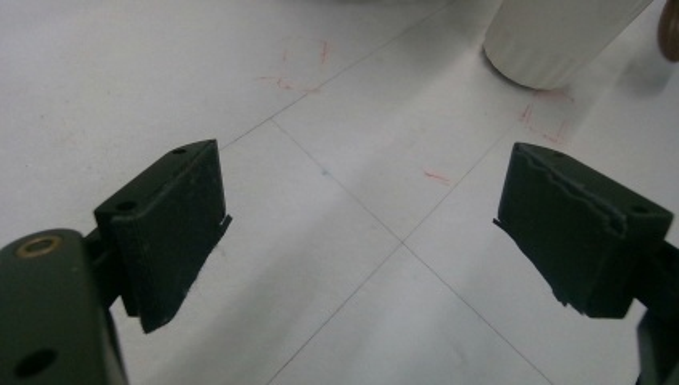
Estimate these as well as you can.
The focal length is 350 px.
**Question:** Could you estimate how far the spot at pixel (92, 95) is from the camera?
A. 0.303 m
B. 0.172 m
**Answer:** B

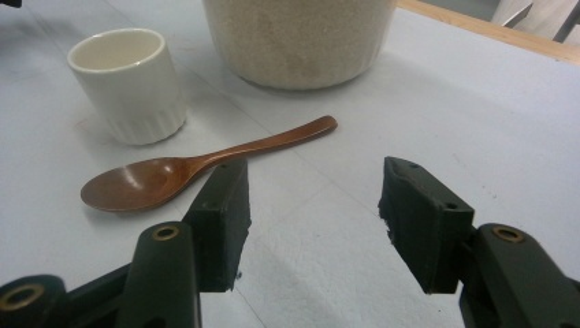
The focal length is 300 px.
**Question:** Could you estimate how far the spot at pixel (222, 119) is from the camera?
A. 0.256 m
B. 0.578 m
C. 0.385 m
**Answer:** A

